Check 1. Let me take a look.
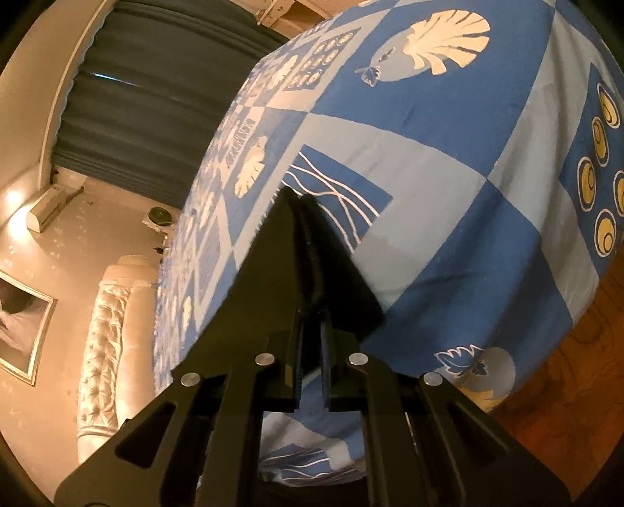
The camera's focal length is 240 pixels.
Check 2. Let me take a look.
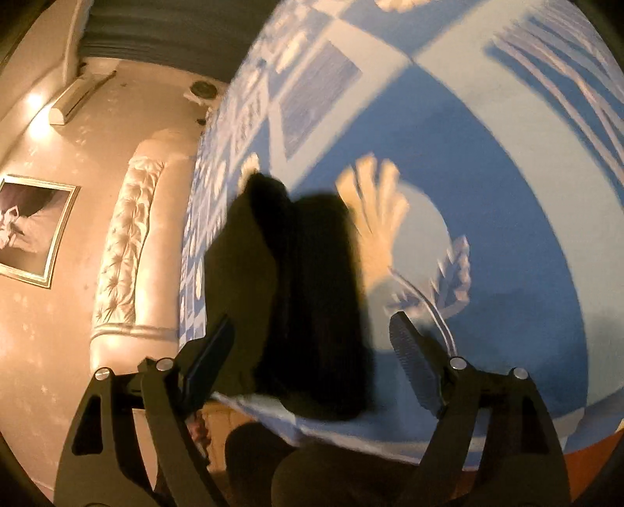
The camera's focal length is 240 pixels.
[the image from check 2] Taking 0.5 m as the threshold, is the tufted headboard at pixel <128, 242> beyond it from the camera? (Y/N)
Y
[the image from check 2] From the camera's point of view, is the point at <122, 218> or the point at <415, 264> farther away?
the point at <122, 218>
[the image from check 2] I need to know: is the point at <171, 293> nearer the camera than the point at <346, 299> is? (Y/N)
N
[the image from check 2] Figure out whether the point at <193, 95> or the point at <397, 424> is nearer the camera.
the point at <397, 424>
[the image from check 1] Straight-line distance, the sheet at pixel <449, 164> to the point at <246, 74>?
about 3.02 m
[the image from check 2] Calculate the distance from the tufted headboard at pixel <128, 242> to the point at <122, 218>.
about 0.20 m
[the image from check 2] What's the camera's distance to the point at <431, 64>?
about 0.12 m
